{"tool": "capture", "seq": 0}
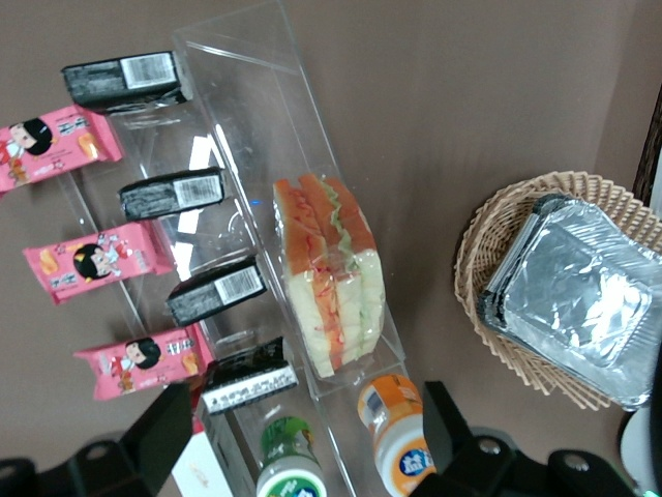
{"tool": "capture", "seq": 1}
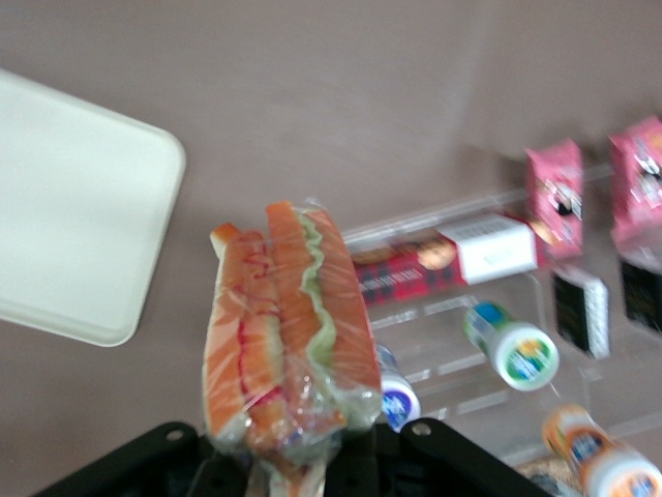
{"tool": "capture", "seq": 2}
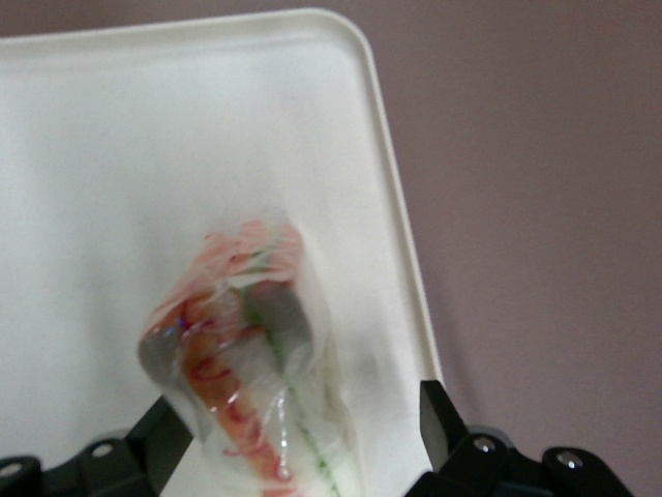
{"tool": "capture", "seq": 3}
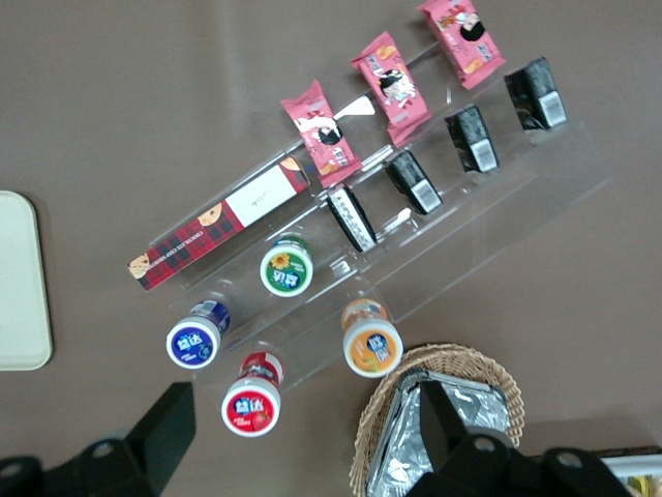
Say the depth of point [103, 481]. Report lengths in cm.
8.2 centimetres.
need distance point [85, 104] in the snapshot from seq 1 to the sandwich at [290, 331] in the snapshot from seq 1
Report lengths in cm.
45.6 centimetres.
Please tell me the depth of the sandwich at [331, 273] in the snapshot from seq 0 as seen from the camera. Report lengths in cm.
20.3 centimetres.
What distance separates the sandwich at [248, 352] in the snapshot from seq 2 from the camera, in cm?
12.6 centimetres.
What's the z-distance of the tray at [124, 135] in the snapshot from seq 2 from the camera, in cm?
21.4 centimetres.
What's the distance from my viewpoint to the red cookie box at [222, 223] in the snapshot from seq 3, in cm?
46.5 centimetres.
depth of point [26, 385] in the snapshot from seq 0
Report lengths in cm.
42.9 centimetres.
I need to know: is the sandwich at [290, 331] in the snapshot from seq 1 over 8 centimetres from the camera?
Yes.
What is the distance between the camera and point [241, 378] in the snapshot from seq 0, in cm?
31.4 centimetres.
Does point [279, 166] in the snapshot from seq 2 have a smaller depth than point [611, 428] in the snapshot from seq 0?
Yes.
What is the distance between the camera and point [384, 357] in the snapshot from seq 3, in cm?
37.2 centimetres.
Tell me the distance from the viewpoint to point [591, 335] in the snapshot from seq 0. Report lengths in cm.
45.8 centimetres.
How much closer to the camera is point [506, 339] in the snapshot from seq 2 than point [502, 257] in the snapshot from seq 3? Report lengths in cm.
37.6 centimetres.
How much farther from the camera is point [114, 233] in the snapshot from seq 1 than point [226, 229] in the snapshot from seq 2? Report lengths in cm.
24.8 centimetres.
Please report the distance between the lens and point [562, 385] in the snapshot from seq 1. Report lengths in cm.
55.3 centimetres.
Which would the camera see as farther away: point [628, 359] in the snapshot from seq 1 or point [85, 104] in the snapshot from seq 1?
Point [628, 359] in the snapshot from seq 1.
